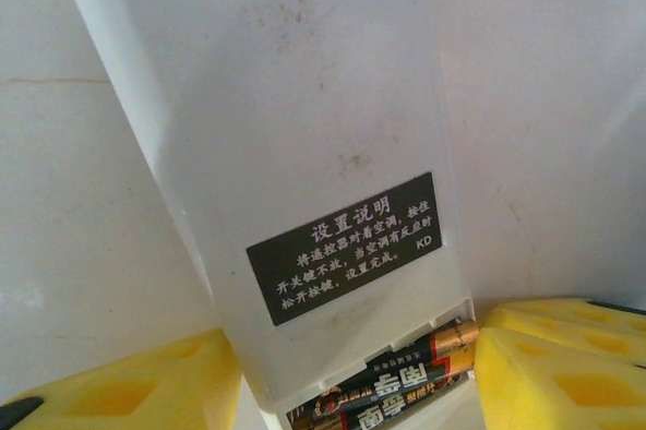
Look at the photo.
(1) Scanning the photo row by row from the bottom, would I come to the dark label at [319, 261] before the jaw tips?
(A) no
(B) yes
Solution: (A) no
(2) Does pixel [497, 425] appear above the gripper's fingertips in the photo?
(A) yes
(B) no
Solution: (B) no
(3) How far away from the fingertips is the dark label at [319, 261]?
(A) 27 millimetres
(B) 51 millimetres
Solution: (A) 27 millimetres
